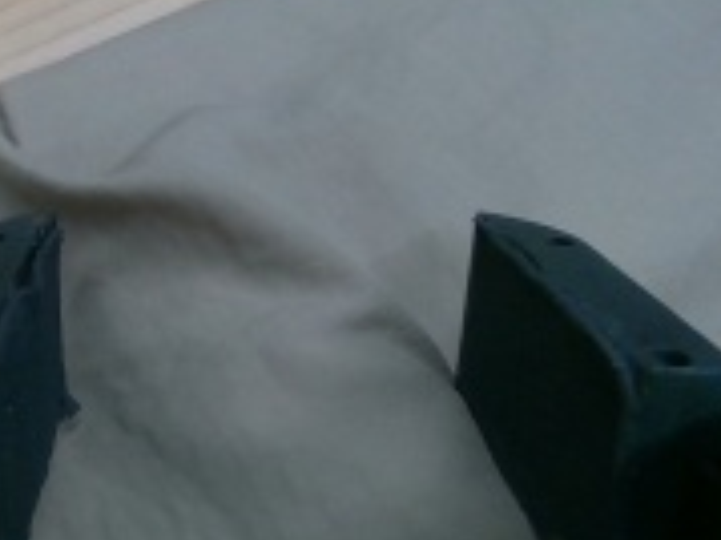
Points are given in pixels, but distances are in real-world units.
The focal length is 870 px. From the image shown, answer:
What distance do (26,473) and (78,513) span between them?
25 millimetres

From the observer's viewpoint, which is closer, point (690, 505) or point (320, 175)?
point (690, 505)

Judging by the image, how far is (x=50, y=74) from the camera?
0.529 feet

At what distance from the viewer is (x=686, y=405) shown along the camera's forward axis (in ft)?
0.26

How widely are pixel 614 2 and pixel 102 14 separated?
119 millimetres

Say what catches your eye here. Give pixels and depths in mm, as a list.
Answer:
- cloth [271, 356]: 123 mm

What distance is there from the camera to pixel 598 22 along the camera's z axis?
0.694 ft

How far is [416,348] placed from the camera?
0.427ft

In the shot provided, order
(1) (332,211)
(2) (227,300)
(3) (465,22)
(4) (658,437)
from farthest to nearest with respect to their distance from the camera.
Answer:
1. (3) (465,22)
2. (1) (332,211)
3. (2) (227,300)
4. (4) (658,437)

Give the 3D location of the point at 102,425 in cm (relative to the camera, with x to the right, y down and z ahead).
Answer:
(-3.5, 2.1, 11.6)

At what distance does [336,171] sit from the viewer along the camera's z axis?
16.6 cm

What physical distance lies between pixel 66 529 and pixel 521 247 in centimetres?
6.3

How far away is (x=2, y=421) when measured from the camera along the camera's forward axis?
73 millimetres

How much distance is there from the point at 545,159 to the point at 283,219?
67mm

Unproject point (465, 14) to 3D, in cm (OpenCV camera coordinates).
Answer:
(2.2, -5.8, 20.3)

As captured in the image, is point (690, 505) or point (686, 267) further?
point (686, 267)

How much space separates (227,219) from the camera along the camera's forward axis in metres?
0.14

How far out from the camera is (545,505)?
0.09 m
